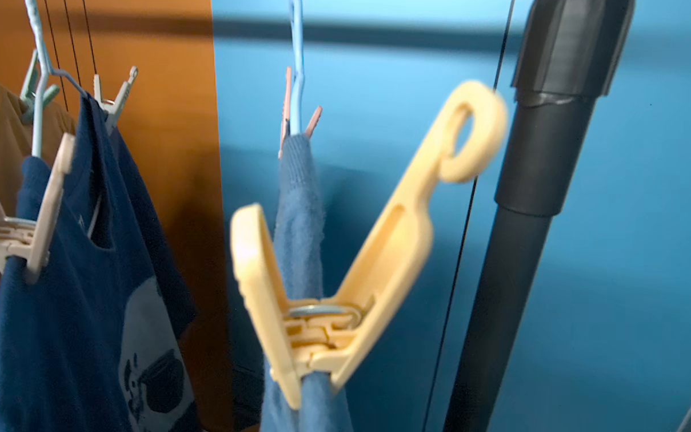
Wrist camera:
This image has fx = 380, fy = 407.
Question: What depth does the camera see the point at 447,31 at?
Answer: 40cm

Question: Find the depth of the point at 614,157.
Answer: 38cm

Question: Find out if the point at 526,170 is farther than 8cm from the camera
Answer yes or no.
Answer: yes

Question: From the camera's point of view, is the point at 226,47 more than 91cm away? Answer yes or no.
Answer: no

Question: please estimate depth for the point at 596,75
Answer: 14cm

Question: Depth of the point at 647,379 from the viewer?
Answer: 42cm

